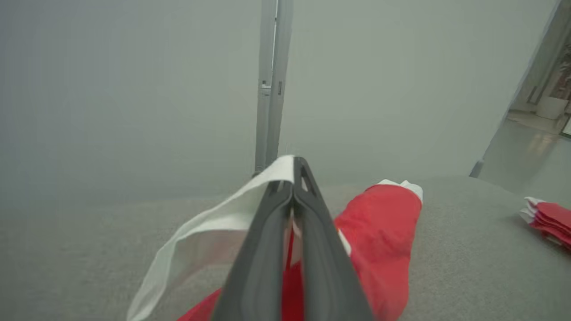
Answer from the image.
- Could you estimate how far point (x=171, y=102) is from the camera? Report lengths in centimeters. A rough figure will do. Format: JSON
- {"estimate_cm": 51}
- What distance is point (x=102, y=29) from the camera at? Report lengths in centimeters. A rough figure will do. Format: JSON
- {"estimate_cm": 42}
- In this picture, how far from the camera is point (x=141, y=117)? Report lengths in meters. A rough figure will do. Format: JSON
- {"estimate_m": 0.51}
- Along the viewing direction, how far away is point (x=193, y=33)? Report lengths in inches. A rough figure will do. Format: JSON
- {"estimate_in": 19}
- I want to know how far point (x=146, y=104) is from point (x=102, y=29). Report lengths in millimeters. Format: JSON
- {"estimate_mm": 163}
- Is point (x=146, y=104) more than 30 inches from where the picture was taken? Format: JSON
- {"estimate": false}
